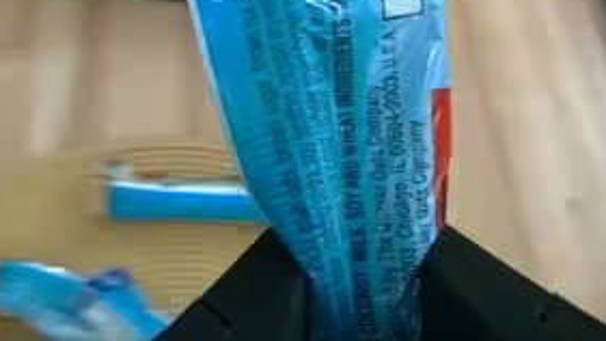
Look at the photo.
**Question:** The point at (61,9) — depth?
**Answer:** 46.0cm

**Question:** Estimate the true distance between the point at (497,298) and the point at (484,104).
**Answer:** 44.6cm

**Question:** What's the distance between the point at (464,314) and the point at (512,273)?
**Answer:** 1.0cm

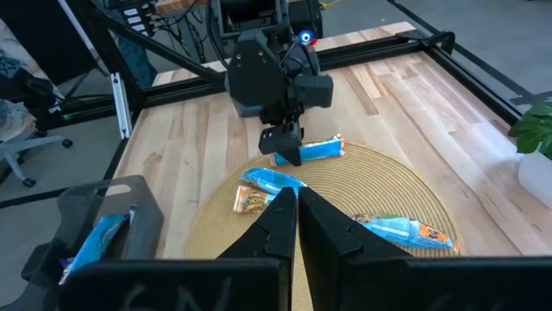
**Question:** The point at (330,272) — depth?
**Answer:** 6.7cm

**Question:** Estimate the true distance between the point at (382,73) and the point at (422,177).
**Answer:** 31.0cm

**Question:** What's the distance between the point at (451,19) and the point at (315,257)?
**Answer:** 328.1cm

